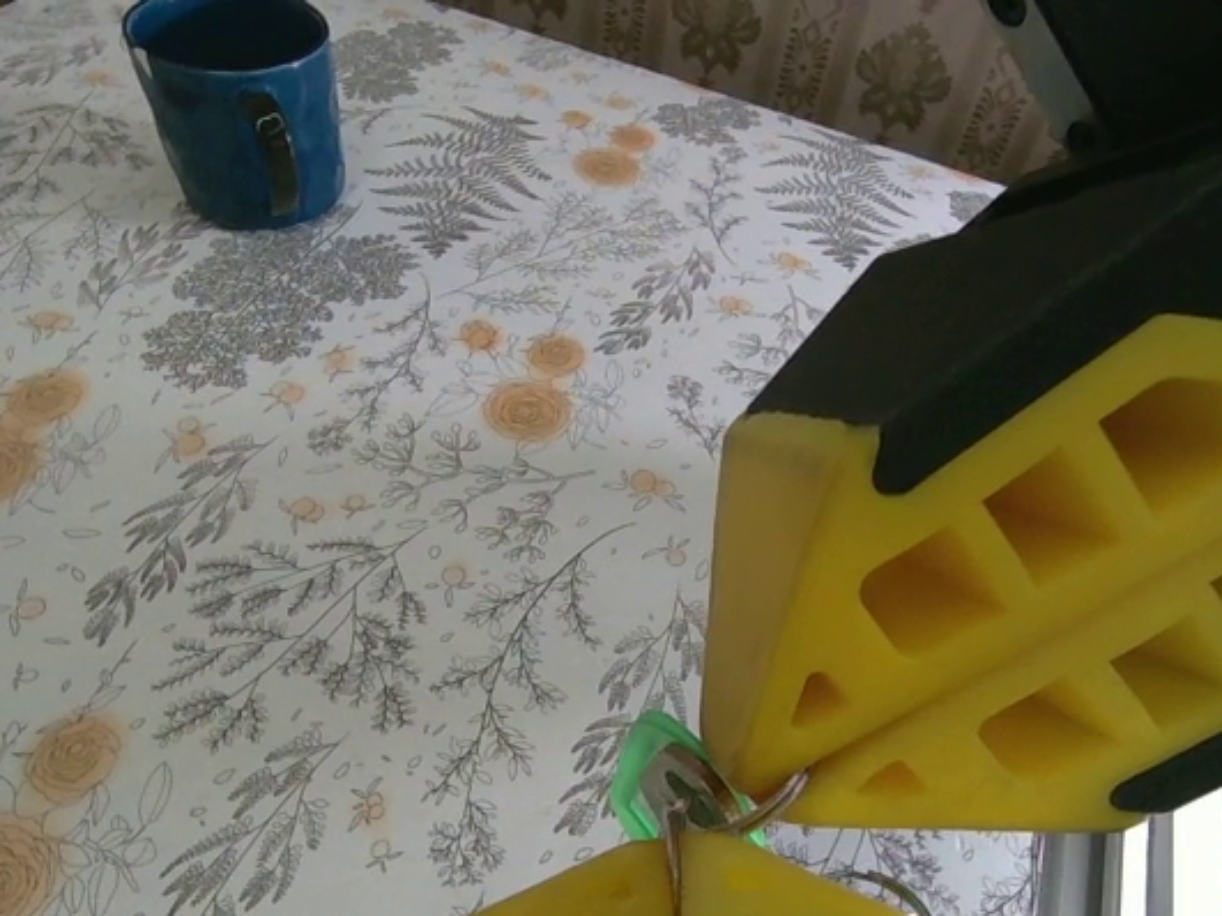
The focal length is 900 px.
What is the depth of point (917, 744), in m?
0.087
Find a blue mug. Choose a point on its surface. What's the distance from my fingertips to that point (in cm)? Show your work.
Where the fingertips would meet: pixel (680, 881), depth ≈ 9.4 cm
Blue mug: pixel (233, 74), depth ≈ 39.1 cm
Forward = object depth − fingertip depth = 39.1 − 9.4 = 29.7 cm
Right of the fingertips ≈ -19.1 cm
Down from the fingertips ≈ -24.6 cm
Straight-line distance = √(forward² + right² + down²) = √(29.7² + (-19.1)² + (-24.6)²) = 43.0 cm
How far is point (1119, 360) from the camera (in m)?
0.069
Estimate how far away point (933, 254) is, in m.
0.093
